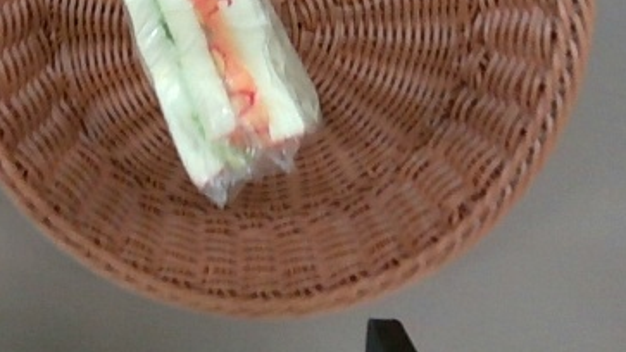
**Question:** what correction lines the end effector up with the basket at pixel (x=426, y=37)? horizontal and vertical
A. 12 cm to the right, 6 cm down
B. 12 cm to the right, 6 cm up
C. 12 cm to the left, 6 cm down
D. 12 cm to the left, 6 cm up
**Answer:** B.

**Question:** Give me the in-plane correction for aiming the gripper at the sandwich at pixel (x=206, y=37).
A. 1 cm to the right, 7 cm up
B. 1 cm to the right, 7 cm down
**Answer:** A.

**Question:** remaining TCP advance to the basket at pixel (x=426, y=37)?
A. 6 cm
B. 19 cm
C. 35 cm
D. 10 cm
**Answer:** B.

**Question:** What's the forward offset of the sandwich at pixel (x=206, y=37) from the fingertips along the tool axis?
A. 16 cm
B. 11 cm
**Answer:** B.

